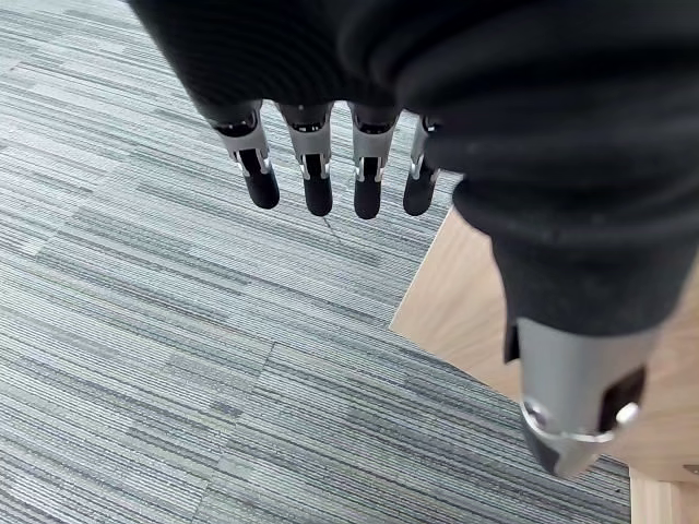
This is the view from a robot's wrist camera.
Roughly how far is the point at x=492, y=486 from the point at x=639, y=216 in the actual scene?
From the point at x=492, y=486 to the point at x=639, y=216 it is 563 mm.

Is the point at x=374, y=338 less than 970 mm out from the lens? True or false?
True

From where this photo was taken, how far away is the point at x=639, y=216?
The range from the camera to the point at x=639, y=216 is 36 mm.

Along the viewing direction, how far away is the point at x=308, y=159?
The distance between the lens and the point at x=308, y=159 is 143 mm.

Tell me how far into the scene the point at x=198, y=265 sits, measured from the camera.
From where the picture was taken, the point at x=198, y=265 is about 603 mm away.

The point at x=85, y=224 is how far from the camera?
The point at x=85, y=224 lies at roughly 626 mm from the camera.

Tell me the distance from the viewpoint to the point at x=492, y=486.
The point at x=492, y=486 sits 478 mm from the camera.

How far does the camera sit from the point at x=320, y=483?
The point at x=320, y=483 sits 460 mm from the camera.

